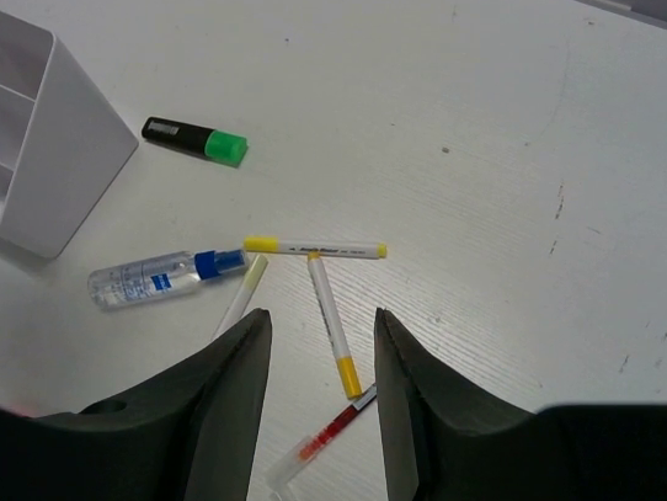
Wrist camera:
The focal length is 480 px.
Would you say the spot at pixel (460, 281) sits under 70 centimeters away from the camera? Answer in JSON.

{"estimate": true}

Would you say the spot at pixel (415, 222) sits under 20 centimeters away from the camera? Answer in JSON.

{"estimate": false}

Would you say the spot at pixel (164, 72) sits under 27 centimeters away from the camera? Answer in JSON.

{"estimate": false}

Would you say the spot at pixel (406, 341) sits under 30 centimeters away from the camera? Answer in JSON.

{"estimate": true}

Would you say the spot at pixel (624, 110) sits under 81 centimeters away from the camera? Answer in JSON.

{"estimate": true}

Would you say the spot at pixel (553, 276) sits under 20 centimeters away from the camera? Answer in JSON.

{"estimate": false}

